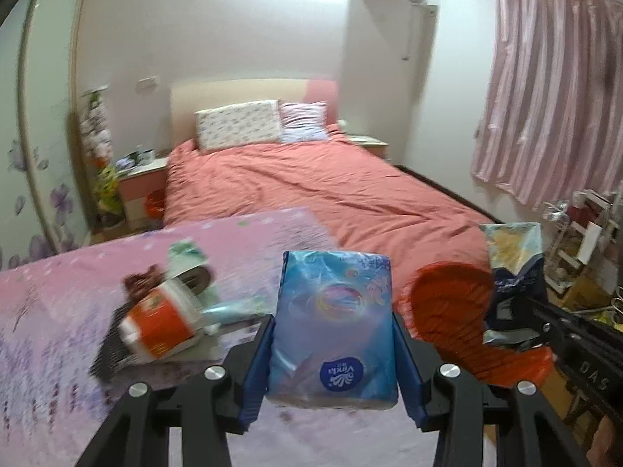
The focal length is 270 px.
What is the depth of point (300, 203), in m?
1.191
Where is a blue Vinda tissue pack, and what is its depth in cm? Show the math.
Location: (333, 331)
Edges: (275, 328), (392, 331)
Apparent span = √((392 - 275)² + (331 - 328)²) = 117 px
Real span ≈ 4.6 cm
Depth = focal length × real span / apparent span = 270 × 4.6 / 117 = 10.6 cm
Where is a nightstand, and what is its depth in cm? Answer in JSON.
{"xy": [136, 184], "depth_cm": 156.4}
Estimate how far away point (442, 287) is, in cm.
47.9
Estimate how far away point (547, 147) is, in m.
1.602
